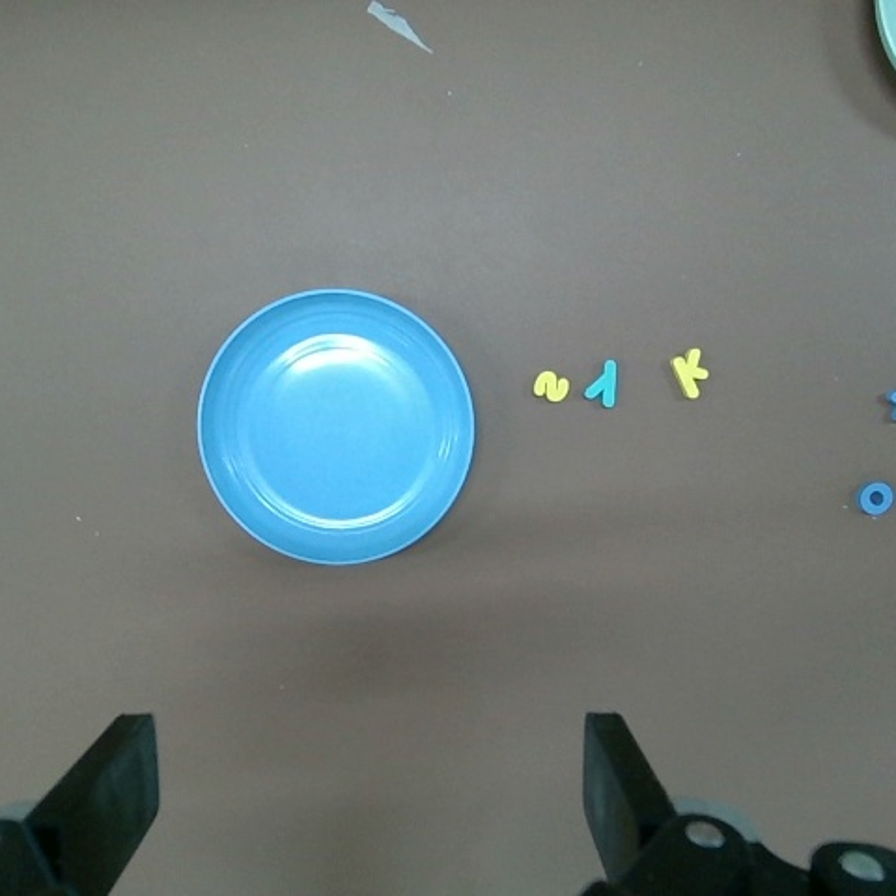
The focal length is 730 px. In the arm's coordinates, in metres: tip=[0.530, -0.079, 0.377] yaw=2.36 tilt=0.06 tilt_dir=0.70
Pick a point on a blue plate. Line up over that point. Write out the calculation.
Blue plate: pixel (335, 411)
Going straight down, the gripper lands at: (407, 464)
Error right in the picture ≈ -0.051 m
Error up in the picture ≈ 0.041 m
Picture right, in the arm's axes = (cos(yaw), sin(yaw)) = (cos(2.36), sin(2.36)) = (-0.710, 0.704)
Picture up, in the arm's axes = (-sin(yaw), cos(yaw)) = (-0.704, -0.710)
Move = error right × picture right + error up × picture up = -0.051 × (-0.710, 0.704) + 0.041 × (-0.704, -0.710) = (0.007, -0.065) m
Target = tip + move = (0.530, -0.079) + (0.007, -0.065) = (0.537, -0.144) m
Distance to move = √(0.007² + (-0.065)²) = 0.065 m
Lined up before moving (within 0.02 m)? 0.065 ≥ 0.02, so no
